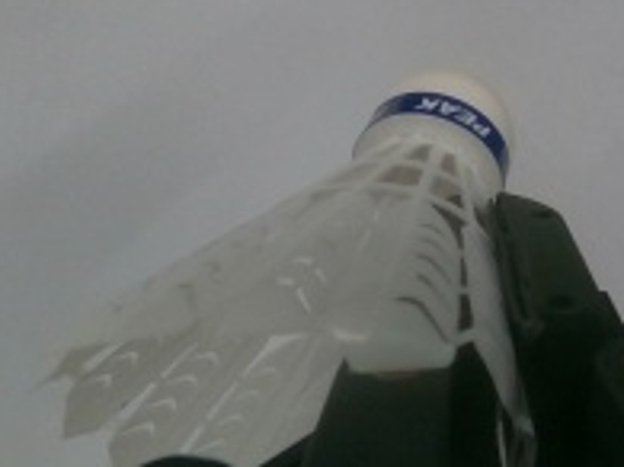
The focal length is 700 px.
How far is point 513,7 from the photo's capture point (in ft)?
0.829

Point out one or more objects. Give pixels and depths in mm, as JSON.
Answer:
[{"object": "shuttlecock", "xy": [379, 251], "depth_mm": 93}]

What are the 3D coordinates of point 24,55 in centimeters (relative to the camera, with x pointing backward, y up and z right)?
(-20.6, 5.0, -7.9)

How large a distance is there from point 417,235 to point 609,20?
0.709ft

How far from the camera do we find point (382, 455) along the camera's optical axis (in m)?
0.062

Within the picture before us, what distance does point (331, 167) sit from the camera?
21.4 centimetres

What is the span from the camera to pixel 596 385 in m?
0.068

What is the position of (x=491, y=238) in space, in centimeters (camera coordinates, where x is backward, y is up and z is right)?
(-10.0, -0.1, 2.6)

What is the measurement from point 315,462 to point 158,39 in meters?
0.179

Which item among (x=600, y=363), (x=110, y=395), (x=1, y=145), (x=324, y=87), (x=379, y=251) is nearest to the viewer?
(x=600, y=363)

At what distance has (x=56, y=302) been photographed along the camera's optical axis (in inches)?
7.31

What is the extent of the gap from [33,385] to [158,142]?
0.072 metres

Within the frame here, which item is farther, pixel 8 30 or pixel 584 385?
pixel 8 30

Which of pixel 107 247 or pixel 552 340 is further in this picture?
pixel 107 247

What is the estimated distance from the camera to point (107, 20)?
0.704 ft

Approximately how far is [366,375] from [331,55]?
17.0cm

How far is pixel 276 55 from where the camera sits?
22.3 cm

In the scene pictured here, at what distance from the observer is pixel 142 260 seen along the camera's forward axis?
19.4cm
